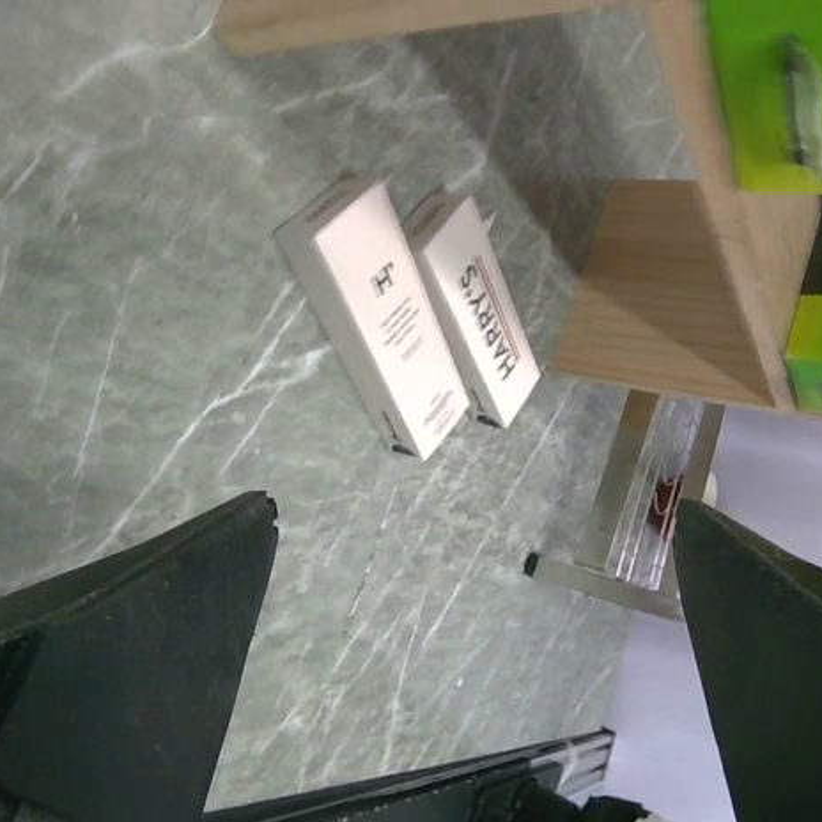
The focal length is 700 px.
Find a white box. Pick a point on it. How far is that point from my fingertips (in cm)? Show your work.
Where the fingertips would meet: at (473, 512), depth ≈ 14.9 cm
White box: at (348, 252), depth ≈ 35.9 cm
Ahead = object depth − fingertip depth = 35.9 − 14.9 = 21.0 cm
Right of the fingertips ≈ -7.3 cm
Down from the fingertips ≈ -10.9 cm
Total distance = √(ahead² + right² + down²) = √(21.0² + (-7.3)² + (-10.9)²) = 24.8 cm
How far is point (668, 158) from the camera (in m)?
0.771
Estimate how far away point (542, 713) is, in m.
0.776
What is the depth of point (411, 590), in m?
0.521
